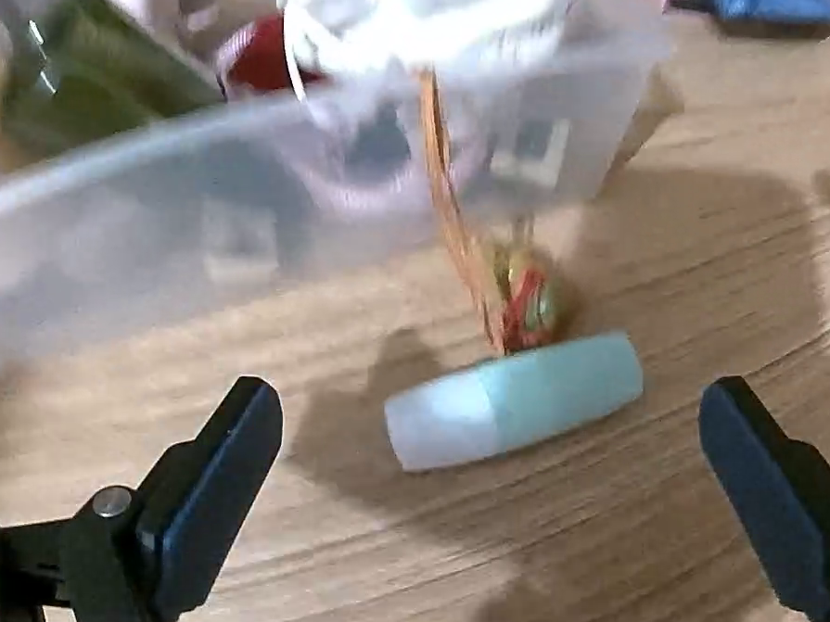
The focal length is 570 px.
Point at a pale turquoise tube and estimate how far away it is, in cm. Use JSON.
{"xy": [504, 405], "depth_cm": 14.4}
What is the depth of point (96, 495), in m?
0.063
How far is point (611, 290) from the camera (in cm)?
19.3
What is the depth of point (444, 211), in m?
0.146
